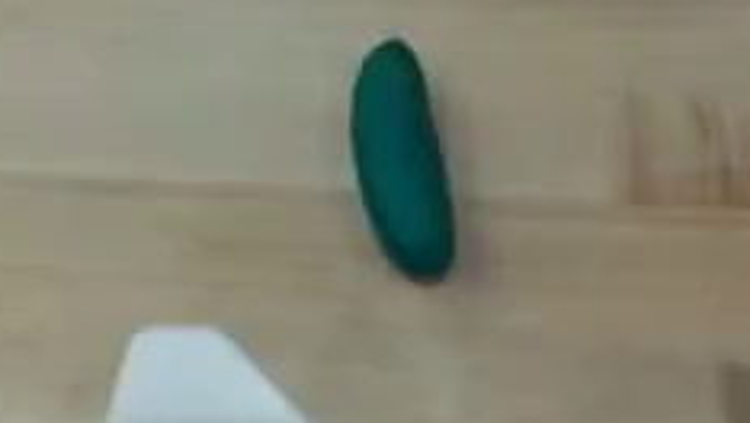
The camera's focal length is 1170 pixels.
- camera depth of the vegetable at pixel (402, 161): 411 millimeters.
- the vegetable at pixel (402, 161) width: 33 millimeters.
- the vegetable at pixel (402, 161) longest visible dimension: 90 millimeters.
